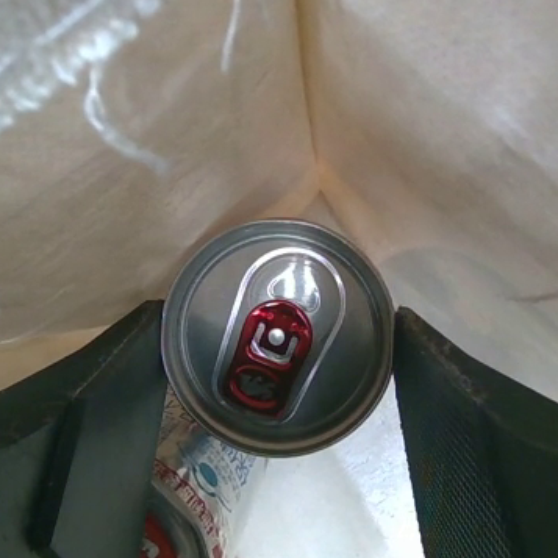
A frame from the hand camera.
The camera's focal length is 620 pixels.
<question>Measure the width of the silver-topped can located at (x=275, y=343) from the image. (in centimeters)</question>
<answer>Approx. 5.0 cm</answer>
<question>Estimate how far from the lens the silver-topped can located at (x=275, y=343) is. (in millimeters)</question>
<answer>Approx. 134 mm</answer>
